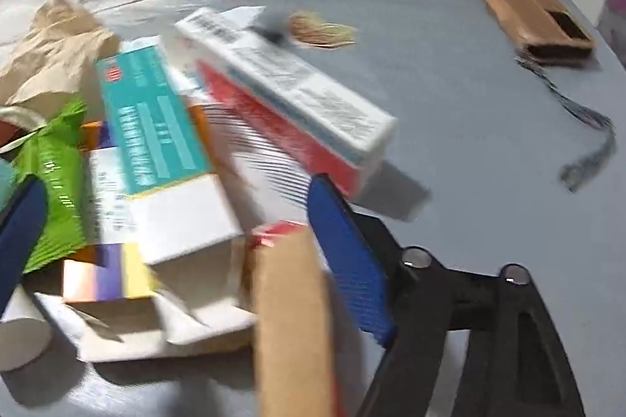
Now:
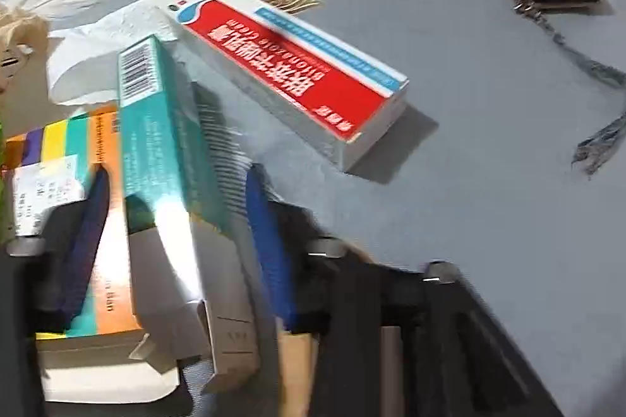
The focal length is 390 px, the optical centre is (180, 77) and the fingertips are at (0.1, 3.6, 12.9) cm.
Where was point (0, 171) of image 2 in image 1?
[79, 150]
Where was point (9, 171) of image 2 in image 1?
[87, 152]
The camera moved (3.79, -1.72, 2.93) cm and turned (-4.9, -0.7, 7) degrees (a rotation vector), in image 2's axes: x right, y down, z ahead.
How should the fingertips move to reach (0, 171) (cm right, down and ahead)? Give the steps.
Match in image 1: (79, 150)
Lens distortion: too large to triangulate
Depth ≈ 16.0 cm
Right of the camera ≈ -8.2 cm
Down from the camera ≈ 4.3 cm
Offset = (right, down, depth) - fingertips = (-8.2, 4.3, 16.0) - (0.1, 3.6, 12.9) = (-8.3, 0.7, 3.1) cm
Between the fingers? no
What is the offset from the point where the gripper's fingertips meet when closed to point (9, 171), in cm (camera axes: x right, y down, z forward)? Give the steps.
Match in image 1: (87, 152)
Lens distortion: too large to triangulate
Depth ≈ 16.4 cm
Right of the camera ≈ -7.9 cm
Down from the camera ≈ 4.4 cm
Offset = (right, down, depth) - fingertips = (-7.9, 4.4, 16.4) - (0.1, 3.6, 12.9) = (-8.0, 0.8, 3.5) cm
Between the fingers? no
